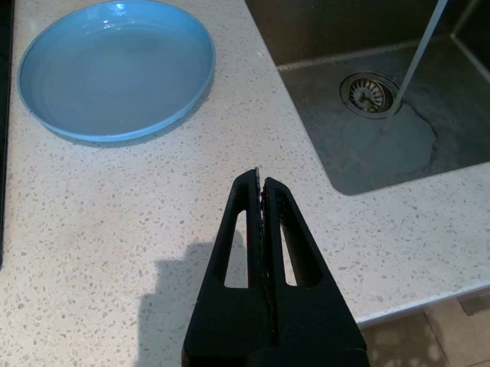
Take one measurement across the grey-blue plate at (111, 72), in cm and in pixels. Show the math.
Actual size ≈ 19.9 cm
Edges: (20, 98), (213, 45)
Size in the image = √((213 - 20)² + (98 - 45)²) = 200 px
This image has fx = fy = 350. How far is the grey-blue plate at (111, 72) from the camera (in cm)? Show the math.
Depth = focal length × actual size / size in the image = 350 × 19.9 / 200 = 34.8 cm
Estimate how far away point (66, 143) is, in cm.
34.9
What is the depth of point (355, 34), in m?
0.660
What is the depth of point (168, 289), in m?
0.280
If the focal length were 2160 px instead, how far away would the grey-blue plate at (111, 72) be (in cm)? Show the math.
Depth = focal length × actual size / size in the image = 2160 × 19.9 / 200 = 214.9 cm
